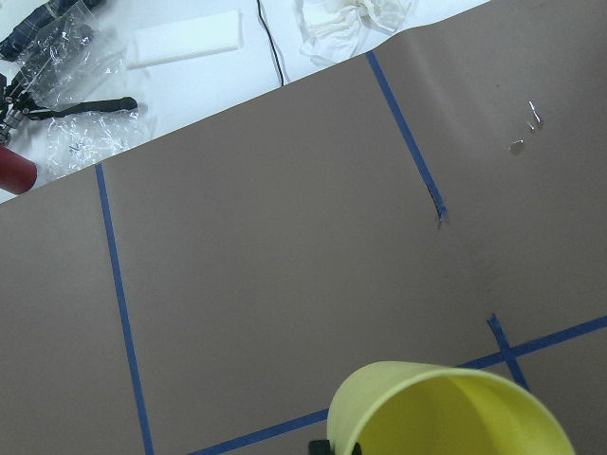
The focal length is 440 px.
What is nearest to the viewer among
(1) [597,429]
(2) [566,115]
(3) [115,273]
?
(1) [597,429]

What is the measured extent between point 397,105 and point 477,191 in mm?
144

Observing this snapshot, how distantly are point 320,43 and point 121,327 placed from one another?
1.720 feet

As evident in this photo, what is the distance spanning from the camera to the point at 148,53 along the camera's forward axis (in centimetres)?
78.5

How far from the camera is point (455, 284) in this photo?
1.552 feet

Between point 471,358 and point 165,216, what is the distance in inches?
15.75

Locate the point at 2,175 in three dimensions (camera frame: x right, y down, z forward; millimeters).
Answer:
(-491, -89, 716)

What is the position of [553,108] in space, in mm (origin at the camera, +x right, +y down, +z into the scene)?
(285, -139, 502)

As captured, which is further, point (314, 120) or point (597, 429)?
point (314, 120)

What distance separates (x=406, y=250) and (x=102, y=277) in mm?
382

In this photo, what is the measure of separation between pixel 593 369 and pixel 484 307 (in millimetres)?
112

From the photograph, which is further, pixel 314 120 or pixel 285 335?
pixel 314 120

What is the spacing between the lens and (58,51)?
2.550ft

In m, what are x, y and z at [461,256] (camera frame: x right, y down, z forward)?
(0.171, 0.029, 0.480)

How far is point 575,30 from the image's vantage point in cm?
52.2

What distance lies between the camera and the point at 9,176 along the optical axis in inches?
28.55

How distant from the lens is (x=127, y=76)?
77.8 centimetres

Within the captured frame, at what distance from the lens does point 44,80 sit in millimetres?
772

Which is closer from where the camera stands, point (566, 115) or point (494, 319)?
point (494, 319)

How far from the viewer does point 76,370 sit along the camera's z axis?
21.26 inches

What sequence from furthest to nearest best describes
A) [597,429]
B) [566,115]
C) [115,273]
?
[115,273] → [566,115] → [597,429]

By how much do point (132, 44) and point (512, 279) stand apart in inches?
28.98

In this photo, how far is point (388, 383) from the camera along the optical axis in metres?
0.190
